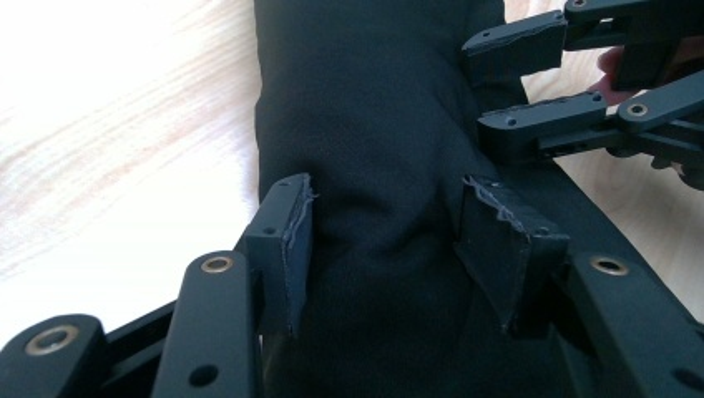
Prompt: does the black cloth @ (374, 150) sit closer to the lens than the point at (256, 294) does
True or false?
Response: False.

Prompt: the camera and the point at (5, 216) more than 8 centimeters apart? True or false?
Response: True.

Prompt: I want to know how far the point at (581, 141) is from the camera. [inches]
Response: 4.8 inches.

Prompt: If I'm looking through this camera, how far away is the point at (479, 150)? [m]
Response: 0.128 meters.

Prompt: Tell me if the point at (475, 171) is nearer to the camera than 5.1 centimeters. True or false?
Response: False.

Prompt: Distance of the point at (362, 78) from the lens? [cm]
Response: 12.0 centimeters.

